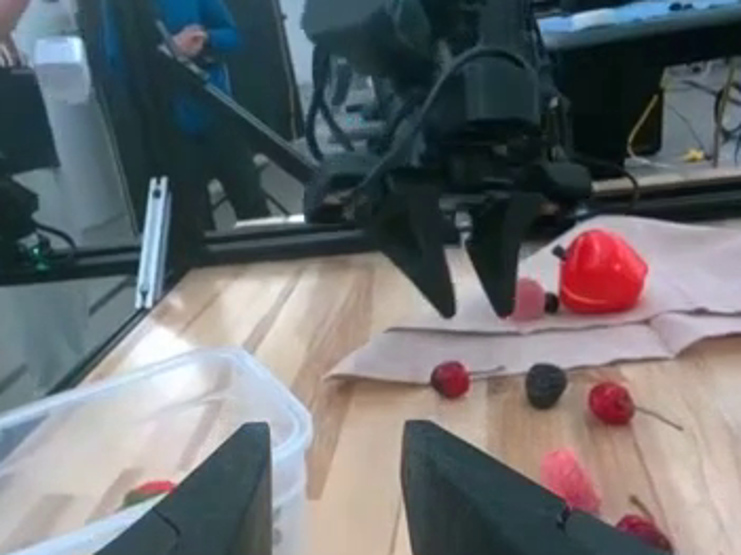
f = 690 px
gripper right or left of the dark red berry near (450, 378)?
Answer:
Left.
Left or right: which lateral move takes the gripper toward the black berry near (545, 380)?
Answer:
Right.
